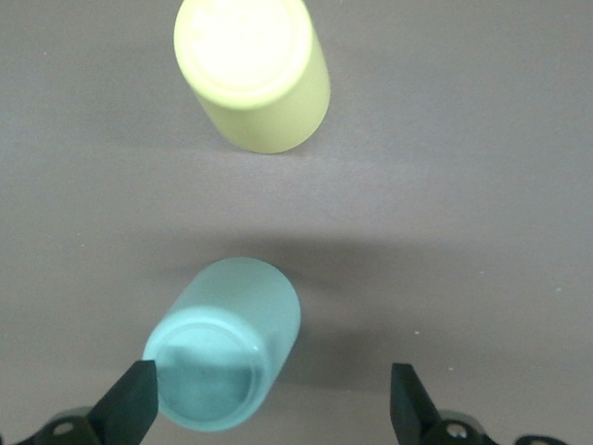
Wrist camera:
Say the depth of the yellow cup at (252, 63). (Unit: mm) about 158 millimeters
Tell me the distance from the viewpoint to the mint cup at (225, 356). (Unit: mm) about 157 millimeters
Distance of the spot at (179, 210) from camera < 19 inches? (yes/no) yes
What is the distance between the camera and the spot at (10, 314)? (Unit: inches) about 10.1 inches
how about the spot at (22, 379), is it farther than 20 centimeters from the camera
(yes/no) yes
